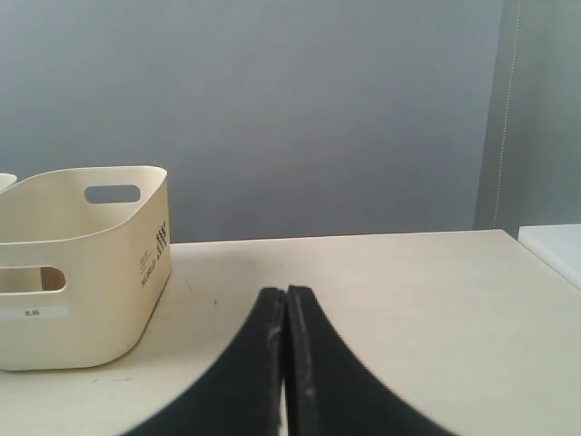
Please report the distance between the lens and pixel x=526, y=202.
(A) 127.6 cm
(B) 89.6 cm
B
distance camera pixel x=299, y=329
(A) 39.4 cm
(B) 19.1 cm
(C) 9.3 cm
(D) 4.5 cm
C
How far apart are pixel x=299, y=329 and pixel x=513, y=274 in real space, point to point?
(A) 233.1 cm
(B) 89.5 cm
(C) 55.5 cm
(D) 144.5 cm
C
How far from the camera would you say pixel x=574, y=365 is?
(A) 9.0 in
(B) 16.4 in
B
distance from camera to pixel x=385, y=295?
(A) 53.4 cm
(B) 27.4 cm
A
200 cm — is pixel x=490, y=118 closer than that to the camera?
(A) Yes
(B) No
A
